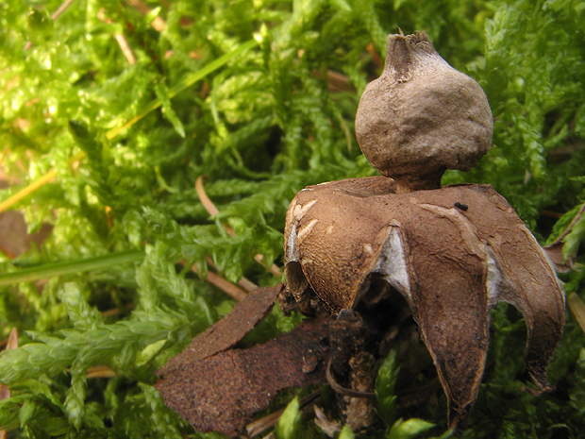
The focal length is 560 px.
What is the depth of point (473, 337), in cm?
5.5
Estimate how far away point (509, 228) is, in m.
0.058
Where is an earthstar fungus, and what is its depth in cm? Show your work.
Position in the image: (426, 226)
Opposite edges: (390, 36), (466, 421)
Span in the image = √((466 − 390)² + (421 − 36)²) = 392 px
Physical span ≈ 4.0 cm
Distance = focal length × physical span ÷ span in the image = 560 × 4.0 ÷ 392 = 5.7 cm
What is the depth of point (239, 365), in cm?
6.9
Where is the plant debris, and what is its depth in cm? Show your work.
Position in the image: (240, 371)
Opposite edges: (166, 403), (325, 331)
Span in the image = √((325 − 166)² + (403 − 331)²) = 175 px
Physical span ≈ 2.1 cm
Distance = focal length × physical span ÷ span in the image = 560 × 2.1 ÷ 175 = 6.7 cm
